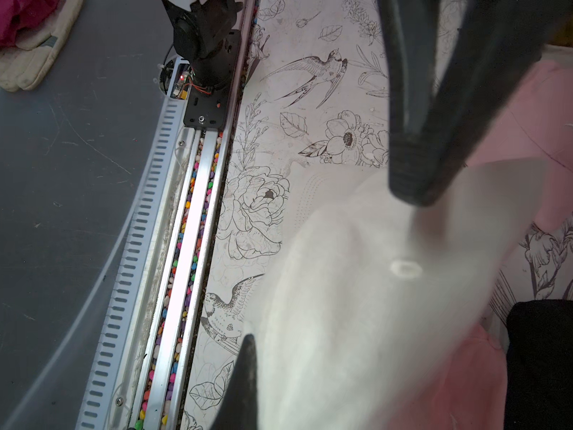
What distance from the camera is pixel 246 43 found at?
449 mm

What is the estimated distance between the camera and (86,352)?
30.9 centimetres

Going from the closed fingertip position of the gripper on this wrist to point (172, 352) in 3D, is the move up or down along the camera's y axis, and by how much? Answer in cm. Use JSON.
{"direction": "down", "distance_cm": 12.5}

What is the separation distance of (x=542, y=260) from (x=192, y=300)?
0.478 metres

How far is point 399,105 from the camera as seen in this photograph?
66 millimetres

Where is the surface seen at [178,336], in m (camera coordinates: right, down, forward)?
(-0.152, 0.157, 0.324)

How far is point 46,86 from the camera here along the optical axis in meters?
0.413

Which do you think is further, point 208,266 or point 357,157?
point 357,157

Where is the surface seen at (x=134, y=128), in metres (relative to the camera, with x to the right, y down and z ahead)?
(-0.270, -0.143, 0.397)

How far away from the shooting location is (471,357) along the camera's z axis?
31.6 centimetres

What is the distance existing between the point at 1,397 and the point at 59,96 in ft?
1.501

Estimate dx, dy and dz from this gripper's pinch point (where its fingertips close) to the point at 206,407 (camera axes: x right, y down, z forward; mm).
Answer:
(-94, 180, 207)

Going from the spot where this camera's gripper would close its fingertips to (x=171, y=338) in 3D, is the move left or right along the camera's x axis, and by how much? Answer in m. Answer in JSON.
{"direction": "left", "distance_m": 0.151}

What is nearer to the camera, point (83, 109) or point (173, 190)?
point (173, 190)

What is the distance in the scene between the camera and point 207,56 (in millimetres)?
350

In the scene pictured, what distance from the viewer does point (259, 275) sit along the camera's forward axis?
346 mm

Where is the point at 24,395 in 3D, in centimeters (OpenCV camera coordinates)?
(-35.4, 22.7, 29.2)

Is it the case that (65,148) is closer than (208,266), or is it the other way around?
(208,266)

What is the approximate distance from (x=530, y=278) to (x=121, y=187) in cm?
60.2

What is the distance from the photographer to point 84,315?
0.321 metres

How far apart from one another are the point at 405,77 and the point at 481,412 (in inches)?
14.59

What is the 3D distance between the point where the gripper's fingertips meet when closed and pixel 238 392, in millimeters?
31

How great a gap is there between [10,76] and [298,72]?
1.788 ft

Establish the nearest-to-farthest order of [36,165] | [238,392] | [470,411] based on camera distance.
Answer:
[238,392], [470,411], [36,165]

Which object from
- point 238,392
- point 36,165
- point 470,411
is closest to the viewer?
point 238,392

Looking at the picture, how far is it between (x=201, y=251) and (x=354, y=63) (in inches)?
15.71

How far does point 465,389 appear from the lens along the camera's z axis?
0.303 meters
